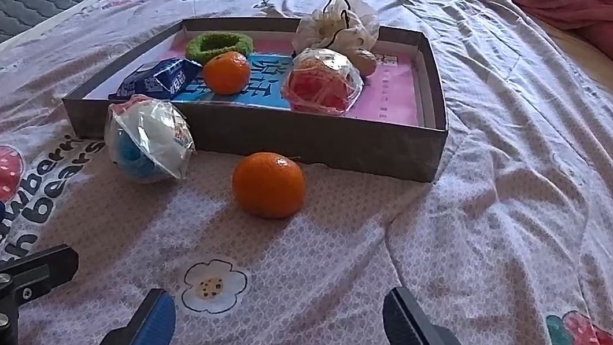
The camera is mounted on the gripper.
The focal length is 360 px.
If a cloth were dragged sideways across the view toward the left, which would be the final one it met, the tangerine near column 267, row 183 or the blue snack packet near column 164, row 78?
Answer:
The blue snack packet
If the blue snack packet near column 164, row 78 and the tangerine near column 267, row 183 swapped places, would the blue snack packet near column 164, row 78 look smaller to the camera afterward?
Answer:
No
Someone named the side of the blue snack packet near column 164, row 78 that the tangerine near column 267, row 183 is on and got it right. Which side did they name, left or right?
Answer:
Right
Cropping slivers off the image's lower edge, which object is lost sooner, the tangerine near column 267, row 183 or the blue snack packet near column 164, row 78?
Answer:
The tangerine
